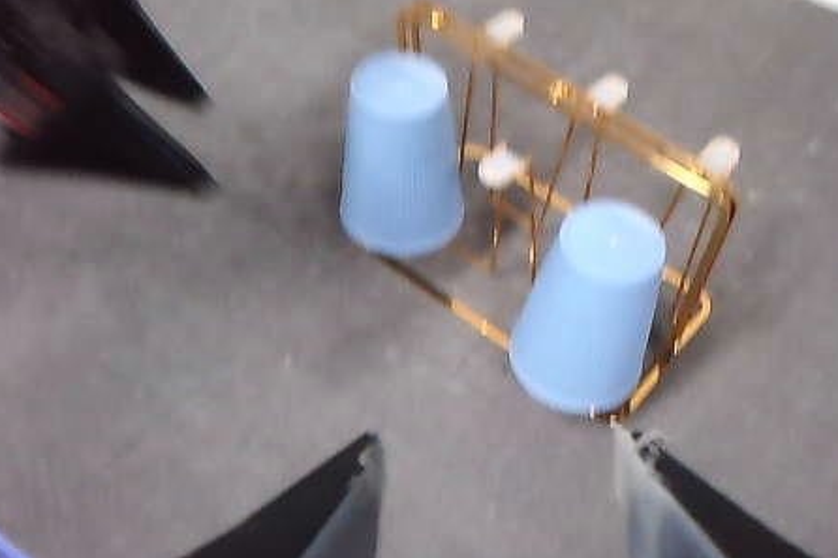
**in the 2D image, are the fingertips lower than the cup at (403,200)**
yes

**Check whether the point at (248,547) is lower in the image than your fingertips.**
yes

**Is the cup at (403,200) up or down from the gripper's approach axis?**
down

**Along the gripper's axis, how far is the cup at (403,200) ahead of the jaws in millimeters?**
376 mm

